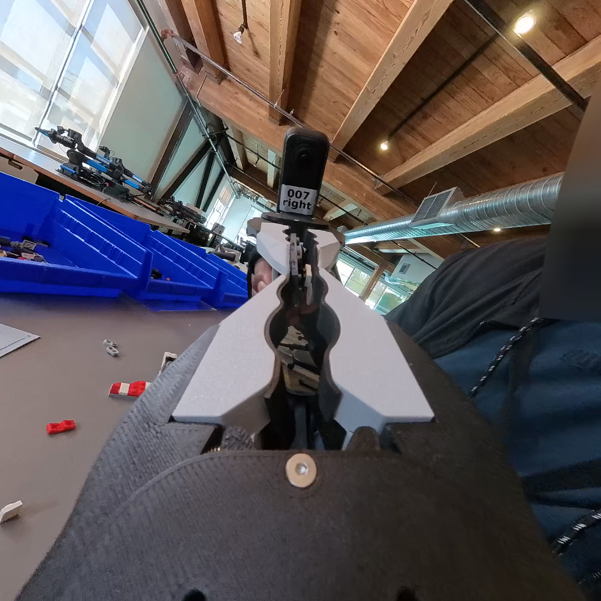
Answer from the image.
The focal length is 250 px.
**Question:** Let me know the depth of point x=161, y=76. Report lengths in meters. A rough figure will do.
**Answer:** Approx. 4.0 metres

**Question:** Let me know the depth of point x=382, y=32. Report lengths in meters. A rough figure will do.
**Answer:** Approx. 2.5 metres

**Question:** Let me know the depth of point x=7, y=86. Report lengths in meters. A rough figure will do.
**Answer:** Approx. 2.3 metres

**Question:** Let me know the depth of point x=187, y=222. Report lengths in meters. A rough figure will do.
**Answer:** Approx. 4.9 metres

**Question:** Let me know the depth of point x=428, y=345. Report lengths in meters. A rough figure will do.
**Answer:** Approx. 0.3 metres

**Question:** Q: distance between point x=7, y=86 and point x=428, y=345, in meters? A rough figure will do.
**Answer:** Approx. 4.1 metres

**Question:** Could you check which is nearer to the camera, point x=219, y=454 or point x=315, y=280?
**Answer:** Point x=219, y=454

